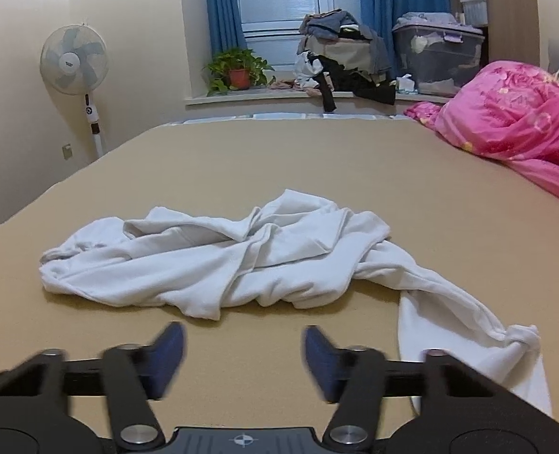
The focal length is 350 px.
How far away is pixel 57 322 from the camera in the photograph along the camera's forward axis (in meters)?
0.38

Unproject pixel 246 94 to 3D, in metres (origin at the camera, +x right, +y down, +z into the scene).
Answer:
(-0.191, -0.814, 2.075)

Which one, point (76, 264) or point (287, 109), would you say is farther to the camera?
point (287, 109)

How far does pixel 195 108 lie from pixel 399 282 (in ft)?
6.58

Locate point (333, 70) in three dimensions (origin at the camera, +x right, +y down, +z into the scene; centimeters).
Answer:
(34.4, -95.7, 200.8)

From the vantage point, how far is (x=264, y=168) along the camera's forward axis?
876 millimetres

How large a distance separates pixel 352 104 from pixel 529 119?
1270 mm

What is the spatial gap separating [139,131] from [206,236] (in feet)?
6.40

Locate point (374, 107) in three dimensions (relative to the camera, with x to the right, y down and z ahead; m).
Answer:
(0.562, -0.701, 1.959)

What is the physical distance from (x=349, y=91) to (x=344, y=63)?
25.2cm

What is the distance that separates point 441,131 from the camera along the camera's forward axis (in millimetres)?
1182

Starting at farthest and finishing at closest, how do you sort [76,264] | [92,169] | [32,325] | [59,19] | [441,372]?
1. [59,19]
2. [92,169]
3. [76,264]
4. [32,325]
5. [441,372]

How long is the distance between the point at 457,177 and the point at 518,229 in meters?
0.28

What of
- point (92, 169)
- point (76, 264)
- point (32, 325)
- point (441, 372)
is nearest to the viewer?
point (441, 372)

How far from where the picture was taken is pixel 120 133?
6.942 ft

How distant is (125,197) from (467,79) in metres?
2.10

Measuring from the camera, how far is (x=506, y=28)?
1598 millimetres

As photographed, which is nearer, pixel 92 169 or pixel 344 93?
pixel 92 169

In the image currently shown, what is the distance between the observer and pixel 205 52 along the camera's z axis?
2276 millimetres

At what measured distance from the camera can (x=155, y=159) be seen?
103.3 cm

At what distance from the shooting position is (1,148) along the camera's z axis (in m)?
1.42

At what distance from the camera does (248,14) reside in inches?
95.11
